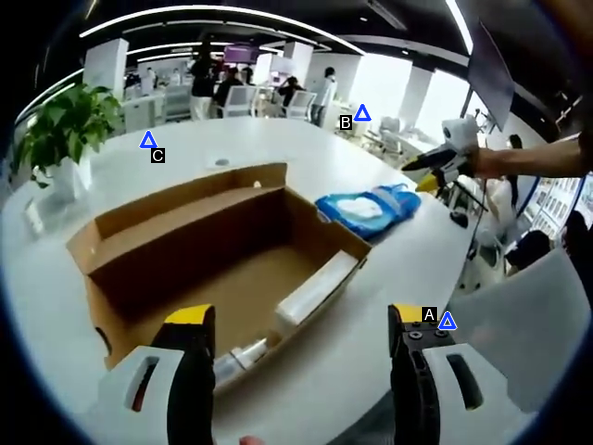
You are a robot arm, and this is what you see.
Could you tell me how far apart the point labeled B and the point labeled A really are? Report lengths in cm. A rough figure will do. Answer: 482 centimeters
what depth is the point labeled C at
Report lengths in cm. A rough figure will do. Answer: 56 centimeters
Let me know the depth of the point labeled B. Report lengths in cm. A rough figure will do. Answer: 402 centimeters
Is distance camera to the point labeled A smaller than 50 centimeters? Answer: yes
